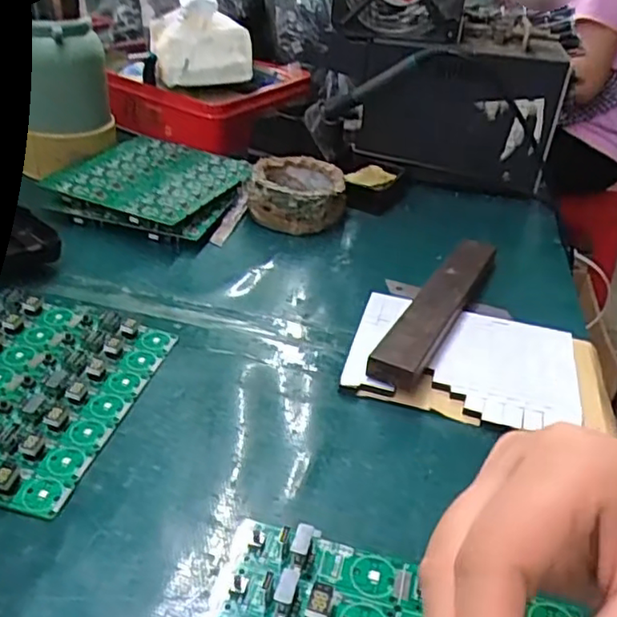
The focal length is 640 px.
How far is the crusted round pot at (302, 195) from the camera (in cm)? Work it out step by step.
Edge pixels: (246, 195), (346, 195)
True size: about 9.0 cm
Size in pixels = 346 - 246 = 100 px
Distance from the camera = focal length * true size / size in pixels = 640 * 9.0 / 100 = 57.6 cm
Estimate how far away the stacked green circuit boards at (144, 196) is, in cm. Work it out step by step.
Edge pixels: (39, 181), (225, 212)
True size: about 17.0 cm
Size in pixels = sqrt((225 - 39)^2 + (212 - 181)^2) = 189 px
Distance from the camera = focal length * true size / size in pixels = 640 * 17.0 / 189 = 57.6 cm
